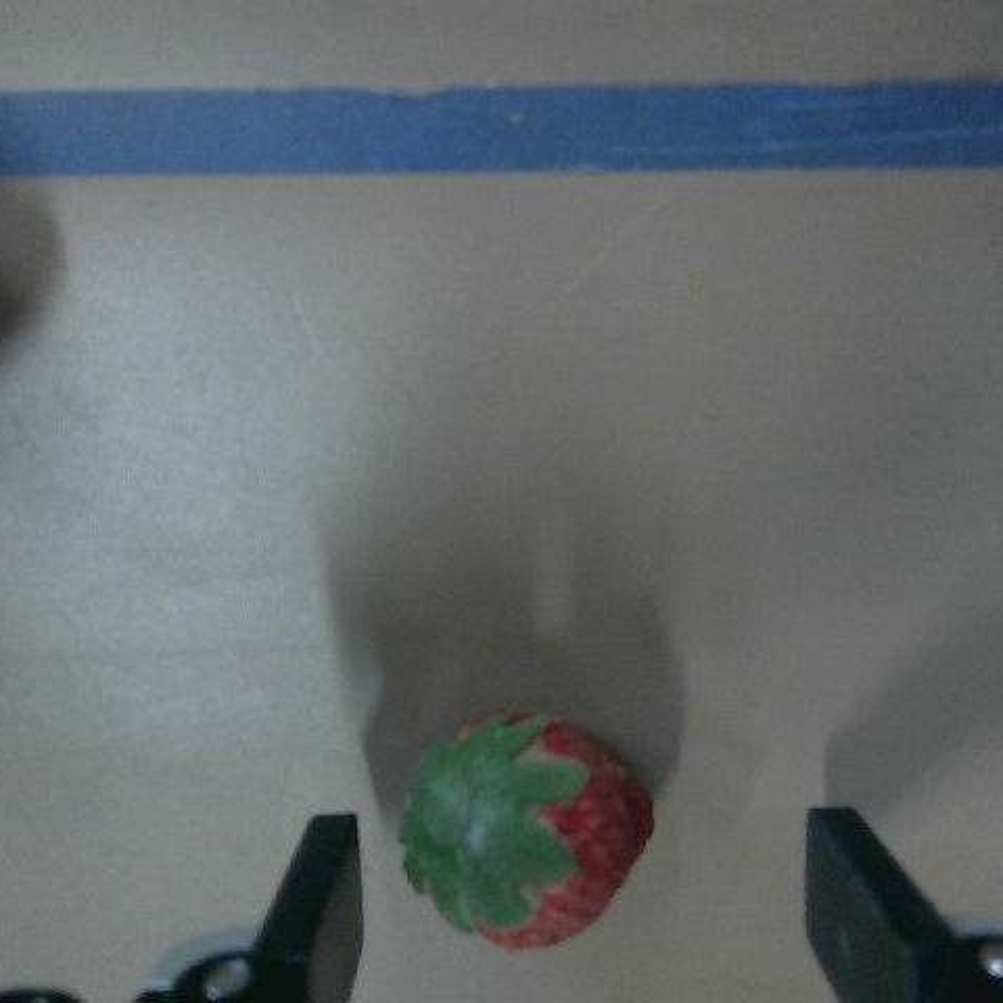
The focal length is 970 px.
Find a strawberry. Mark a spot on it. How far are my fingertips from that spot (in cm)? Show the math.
Where the fingertips would meet: pixel (580, 854), depth ≈ 16.0 cm
Strawberry: pixel (525, 826), depth ≈ 12.5 cm
Forward = object depth − fingertip depth = 12.5 − 16.0 = -3.5 cm
Right of the fingertips ≈ -1.0 cm
Down from the fingertips ≈ -1.6 cm
Distance = √(forward² + right² + down²) = √((-3.5)² + (-1.0)² + (-1.6)²) = 4.0 cm
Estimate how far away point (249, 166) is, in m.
0.120
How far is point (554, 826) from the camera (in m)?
0.125
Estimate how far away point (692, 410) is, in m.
0.131
